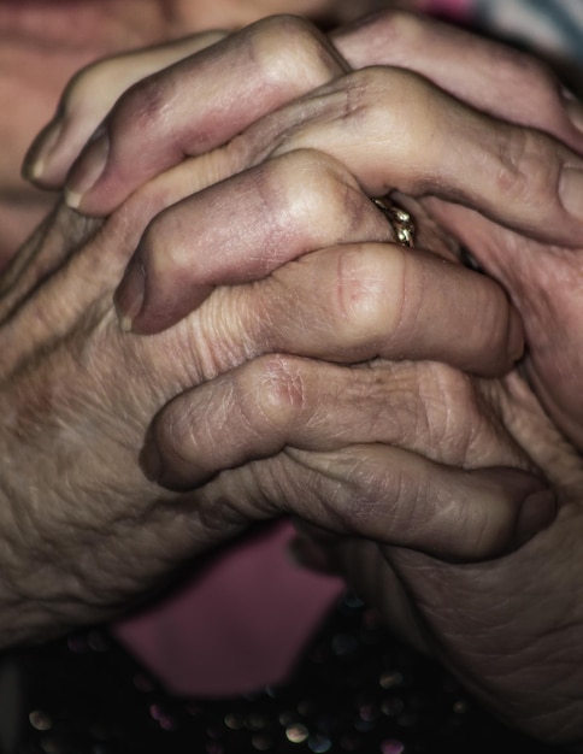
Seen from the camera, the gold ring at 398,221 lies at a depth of 29.1cm.
